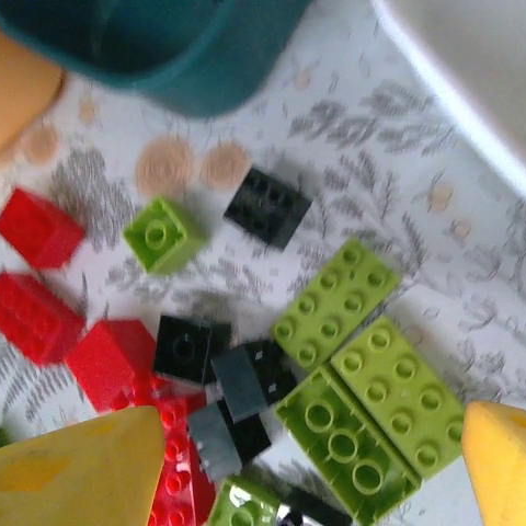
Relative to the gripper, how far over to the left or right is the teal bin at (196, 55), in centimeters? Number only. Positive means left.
4.7
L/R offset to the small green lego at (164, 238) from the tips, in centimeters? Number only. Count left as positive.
7.5
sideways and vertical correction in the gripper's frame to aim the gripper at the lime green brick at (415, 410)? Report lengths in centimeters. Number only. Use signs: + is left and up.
[-4.4, -6.0]
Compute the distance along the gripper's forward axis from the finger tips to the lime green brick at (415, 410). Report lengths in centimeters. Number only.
6.6
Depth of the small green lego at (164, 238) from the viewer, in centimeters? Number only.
22.5
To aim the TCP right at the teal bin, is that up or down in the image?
up
